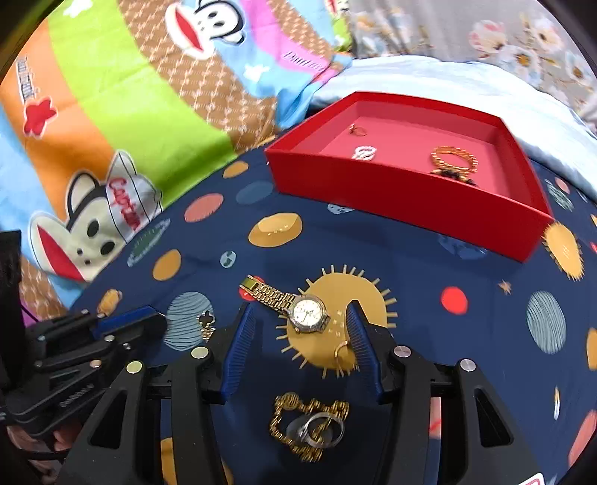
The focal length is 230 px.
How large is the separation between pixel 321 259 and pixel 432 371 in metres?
0.11

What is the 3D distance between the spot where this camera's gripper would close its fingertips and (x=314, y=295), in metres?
0.02

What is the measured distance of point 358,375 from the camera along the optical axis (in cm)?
11.0

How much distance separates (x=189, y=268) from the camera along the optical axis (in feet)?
0.61

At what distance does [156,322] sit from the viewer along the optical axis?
137mm

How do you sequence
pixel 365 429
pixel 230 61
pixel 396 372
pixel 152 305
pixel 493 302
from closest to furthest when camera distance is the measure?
pixel 396 372 → pixel 365 429 → pixel 493 302 → pixel 152 305 → pixel 230 61

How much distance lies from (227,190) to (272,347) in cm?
19.2

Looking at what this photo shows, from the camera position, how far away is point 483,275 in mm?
124

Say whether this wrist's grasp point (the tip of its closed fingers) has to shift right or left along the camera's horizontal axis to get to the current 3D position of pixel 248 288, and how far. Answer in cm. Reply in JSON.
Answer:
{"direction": "left", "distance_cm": 3.8}

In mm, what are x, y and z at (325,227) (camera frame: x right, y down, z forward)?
(20, -19, 183)

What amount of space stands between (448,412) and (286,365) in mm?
91

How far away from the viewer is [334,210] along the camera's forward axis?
0.638ft

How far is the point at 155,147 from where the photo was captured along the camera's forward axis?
0.24 metres

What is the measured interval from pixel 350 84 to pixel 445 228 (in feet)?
1.32

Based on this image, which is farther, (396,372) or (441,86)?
(441,86)

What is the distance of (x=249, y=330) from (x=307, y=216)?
4.64 inches

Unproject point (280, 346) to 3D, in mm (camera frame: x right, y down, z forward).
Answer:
(-12, 57, 130)

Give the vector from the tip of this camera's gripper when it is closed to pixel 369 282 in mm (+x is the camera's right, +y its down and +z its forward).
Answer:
(43, -17, 15)

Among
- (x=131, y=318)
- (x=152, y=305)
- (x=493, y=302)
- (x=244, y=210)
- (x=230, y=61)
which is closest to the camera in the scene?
(x=493, y=302)

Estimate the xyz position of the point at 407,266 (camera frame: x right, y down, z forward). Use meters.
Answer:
(0.073, 0.010, 0.145)

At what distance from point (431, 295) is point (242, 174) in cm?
24.8

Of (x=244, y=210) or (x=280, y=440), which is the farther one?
(x=244, y=210)

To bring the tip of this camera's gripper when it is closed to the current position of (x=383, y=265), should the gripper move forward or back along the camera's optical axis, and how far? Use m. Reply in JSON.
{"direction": "forward", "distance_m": 0.020}

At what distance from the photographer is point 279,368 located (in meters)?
0.12

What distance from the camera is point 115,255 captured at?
232 millimetres

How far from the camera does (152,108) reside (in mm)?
240

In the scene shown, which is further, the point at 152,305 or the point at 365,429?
the point at 152,305
